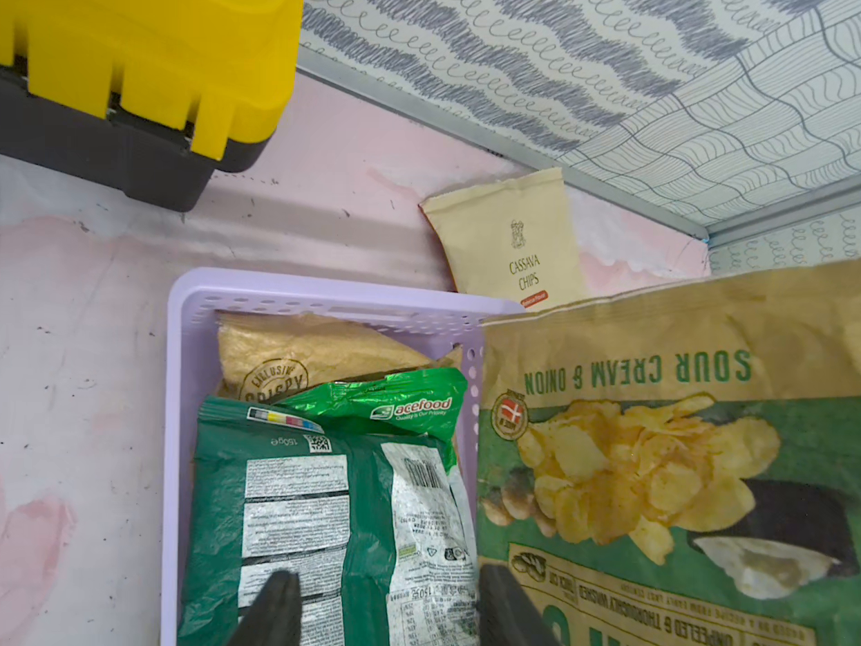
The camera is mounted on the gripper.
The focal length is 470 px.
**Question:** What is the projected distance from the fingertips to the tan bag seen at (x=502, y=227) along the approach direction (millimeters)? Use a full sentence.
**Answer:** Only counting the approach direction, the tan bag seen at (x=502, y=227) is forward of the fingertip plane by 388 millimeters.

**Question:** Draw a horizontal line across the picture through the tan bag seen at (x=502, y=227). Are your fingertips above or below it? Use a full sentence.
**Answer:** In the picture, the fingertips are below the tan bag seen at (x=502, y=227).

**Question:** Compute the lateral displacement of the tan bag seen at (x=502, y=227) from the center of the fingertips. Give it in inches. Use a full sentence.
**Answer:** The lateral offset of the tan bag seen at (x=502, y=227) from the gripper fingertips is 4.3 inches to the right.

